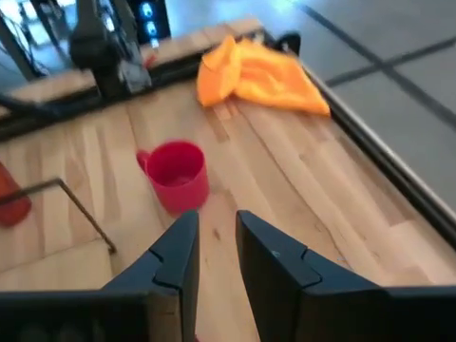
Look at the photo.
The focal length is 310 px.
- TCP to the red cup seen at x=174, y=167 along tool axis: 37.2 centimeters
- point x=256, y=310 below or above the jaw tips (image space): below
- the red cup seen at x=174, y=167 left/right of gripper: left
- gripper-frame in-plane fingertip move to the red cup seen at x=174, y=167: left 4.5 centimeters and down 11.6 centimeters
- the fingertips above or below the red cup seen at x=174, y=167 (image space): below
